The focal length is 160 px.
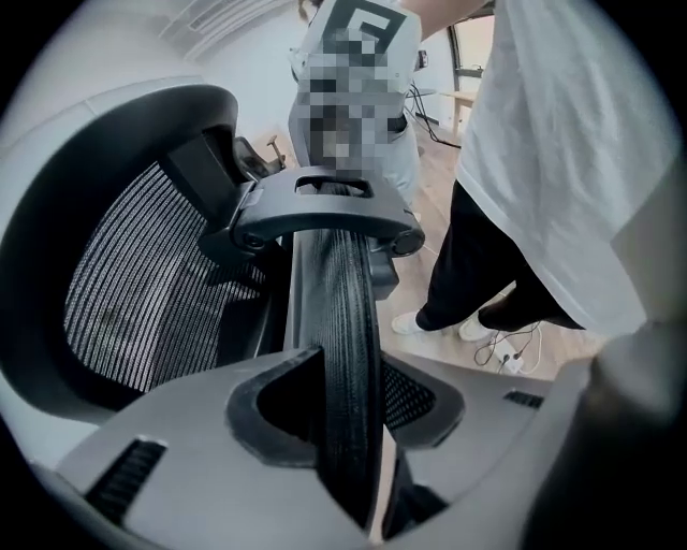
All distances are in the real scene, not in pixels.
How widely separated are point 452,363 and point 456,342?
0.353ft

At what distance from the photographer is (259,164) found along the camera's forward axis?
50.79 inches

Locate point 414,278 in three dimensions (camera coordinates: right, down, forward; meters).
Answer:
(0.410, 0.032, 0.884)

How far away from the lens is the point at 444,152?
1.380 metres

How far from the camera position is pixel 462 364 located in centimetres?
60.3

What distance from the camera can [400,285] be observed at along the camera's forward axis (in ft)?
2.931

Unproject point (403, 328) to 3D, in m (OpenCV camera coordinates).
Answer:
(0.307, 0.283, 0.781)

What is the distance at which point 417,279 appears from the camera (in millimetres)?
877

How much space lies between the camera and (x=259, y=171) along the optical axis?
1362 mm

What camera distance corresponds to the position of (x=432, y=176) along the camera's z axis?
4.062ft

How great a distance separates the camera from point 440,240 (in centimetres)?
93.7

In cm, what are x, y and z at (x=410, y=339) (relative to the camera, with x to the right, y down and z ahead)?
(34.0, 33.9, 75.0)

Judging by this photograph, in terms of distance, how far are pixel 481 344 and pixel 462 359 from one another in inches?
5.00

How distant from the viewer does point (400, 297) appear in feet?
2.838

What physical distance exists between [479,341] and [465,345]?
0.079 m
